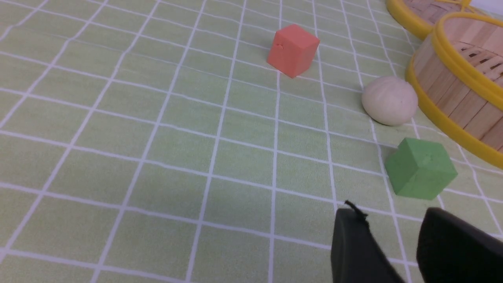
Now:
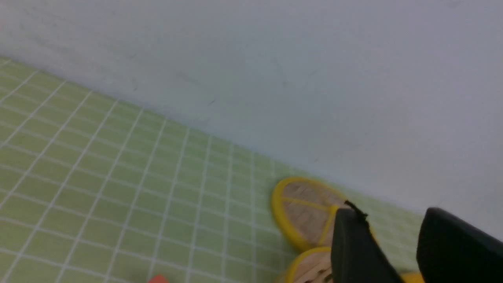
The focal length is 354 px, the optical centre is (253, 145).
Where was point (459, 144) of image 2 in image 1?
out of view
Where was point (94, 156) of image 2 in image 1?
out of view
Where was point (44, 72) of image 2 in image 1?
out of view
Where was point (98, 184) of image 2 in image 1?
out of view
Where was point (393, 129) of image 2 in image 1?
out of view
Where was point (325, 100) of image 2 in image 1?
out of view
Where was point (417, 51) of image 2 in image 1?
out of view
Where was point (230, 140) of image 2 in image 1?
out of view
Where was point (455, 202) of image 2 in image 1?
out of view
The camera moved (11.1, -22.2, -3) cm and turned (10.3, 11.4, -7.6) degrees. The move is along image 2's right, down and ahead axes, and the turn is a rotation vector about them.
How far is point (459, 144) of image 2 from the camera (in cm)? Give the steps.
Match in image 1: out of view, so can't triangulate
Depth: about 78.2 cm
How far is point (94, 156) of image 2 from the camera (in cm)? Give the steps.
Match in image 1: out of view, so can't triangulate
Depth: about 58.6 cm
